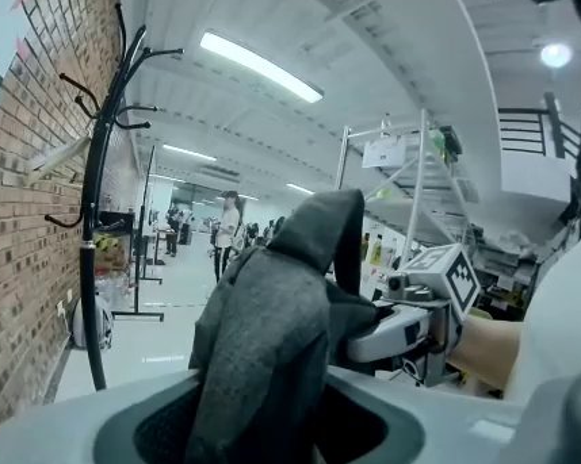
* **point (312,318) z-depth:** 8 centimeters
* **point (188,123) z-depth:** 338 centimeters
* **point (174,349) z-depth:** 133 centimeters
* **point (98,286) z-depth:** 132 centimeters
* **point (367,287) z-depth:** 118 centimeters
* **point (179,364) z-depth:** 117 centimeters
